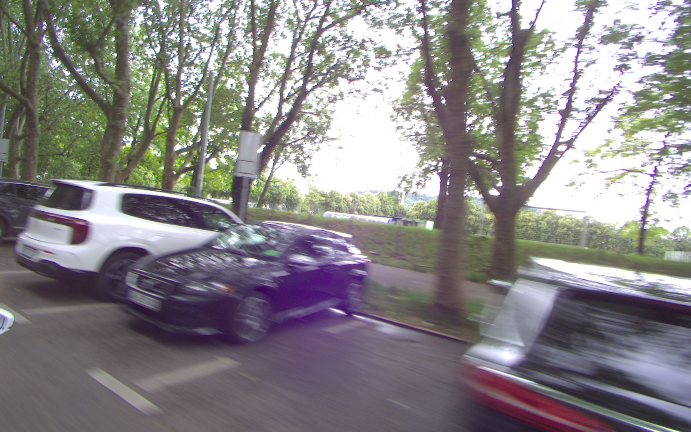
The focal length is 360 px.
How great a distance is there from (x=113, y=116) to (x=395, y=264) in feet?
39.6

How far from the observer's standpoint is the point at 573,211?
1861 centimetres

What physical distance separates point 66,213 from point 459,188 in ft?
19.9

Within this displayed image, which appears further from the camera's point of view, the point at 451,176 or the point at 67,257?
the point at 451,176

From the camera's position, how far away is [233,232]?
5.69 metres

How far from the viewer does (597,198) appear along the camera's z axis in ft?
78.1

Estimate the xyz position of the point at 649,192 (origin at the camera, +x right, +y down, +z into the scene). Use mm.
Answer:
(17937, -1905, 21042)

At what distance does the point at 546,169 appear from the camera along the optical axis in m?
12.7

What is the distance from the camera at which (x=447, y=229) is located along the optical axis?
656 cm

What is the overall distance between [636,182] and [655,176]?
403cm

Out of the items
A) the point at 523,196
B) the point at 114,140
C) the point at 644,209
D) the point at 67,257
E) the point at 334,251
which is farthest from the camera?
the point at 644,209

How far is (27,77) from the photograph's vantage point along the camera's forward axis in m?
17.2

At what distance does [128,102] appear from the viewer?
13838 mm

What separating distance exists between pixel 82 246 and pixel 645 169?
31.1 metres

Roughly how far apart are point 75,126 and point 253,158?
150 feet

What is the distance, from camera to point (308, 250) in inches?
280

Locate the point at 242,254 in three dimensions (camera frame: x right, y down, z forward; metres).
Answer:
(-1.38, 0.36, 4.68)

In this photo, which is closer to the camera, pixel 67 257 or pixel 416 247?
pixel 67 257

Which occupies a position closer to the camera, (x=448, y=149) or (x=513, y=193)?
(x=448, y=149)

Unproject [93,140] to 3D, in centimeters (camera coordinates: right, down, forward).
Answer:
(-3114, -1002, 4351)

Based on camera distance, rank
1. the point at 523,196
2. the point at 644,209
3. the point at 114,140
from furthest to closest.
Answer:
the point at 644,209 > the point at 114,140 > the point at 523,196

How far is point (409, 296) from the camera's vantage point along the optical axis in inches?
318

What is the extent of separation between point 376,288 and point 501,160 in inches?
297
